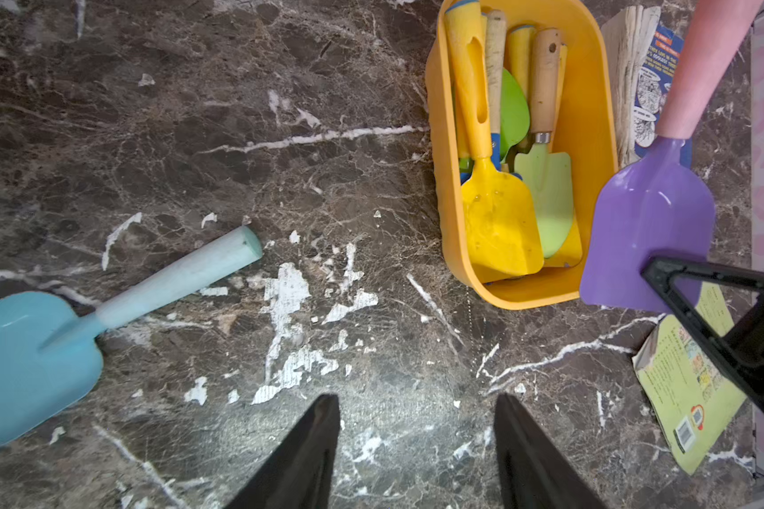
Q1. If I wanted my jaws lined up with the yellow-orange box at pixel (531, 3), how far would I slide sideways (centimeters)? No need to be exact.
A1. 10cm right, approximately.

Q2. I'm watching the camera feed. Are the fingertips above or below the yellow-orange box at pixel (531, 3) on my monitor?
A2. The fingertips appear below the yellow-orange box at pixel (531, 3) in the picture.

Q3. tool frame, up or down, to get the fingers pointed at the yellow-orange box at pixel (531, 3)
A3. Go up.

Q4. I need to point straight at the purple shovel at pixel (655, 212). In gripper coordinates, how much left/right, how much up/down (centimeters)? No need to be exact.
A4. It's 15cm right and 2cm up in the gripper's frame.

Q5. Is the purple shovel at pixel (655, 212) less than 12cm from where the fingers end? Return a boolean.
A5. False

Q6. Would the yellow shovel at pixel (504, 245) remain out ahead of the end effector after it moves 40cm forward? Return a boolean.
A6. False

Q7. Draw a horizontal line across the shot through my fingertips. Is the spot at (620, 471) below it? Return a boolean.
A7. True.

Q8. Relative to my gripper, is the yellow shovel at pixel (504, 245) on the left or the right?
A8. I'm going with right.

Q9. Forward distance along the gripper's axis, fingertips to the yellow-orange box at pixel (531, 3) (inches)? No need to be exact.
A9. The yellow-orange box at pixel (531, 3): 10in.

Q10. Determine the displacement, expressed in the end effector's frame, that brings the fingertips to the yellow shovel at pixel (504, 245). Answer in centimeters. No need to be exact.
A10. The fingertips will meet the yellow shovel at pixel (504, 245) after a gripper-frame move of 8cm right, 3cm down and 17cm forward.

